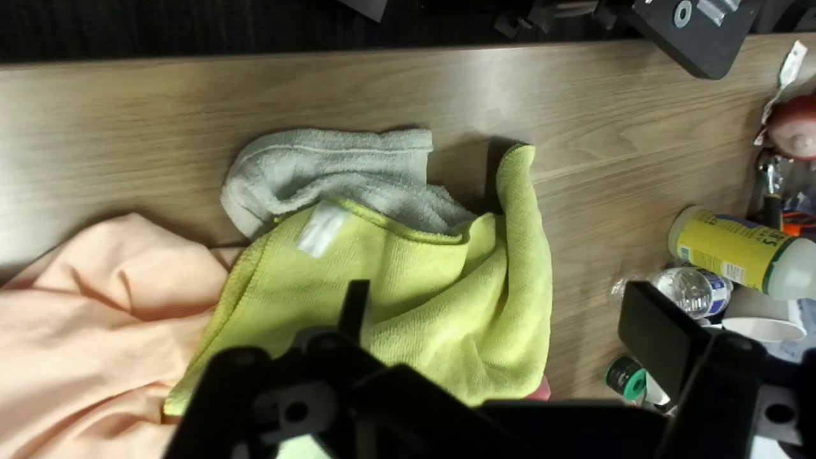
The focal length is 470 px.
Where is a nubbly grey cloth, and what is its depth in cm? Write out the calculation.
Location: (331, 167)
Endpoints: (223, 185), (427, 180)
Size in the image = sqrt((427 - 223)^2 + (185 - 180)^2) = 204 px
Actual size: about 14.0 cm
Depth = focal length * actual size / size in the image = 470 * 14.0 / 204 = 32.3 cm
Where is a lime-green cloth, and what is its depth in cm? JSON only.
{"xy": [446, 306], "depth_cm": 29.1}
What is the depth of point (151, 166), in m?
0.262
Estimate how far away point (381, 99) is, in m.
0.318
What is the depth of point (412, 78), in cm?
32.5
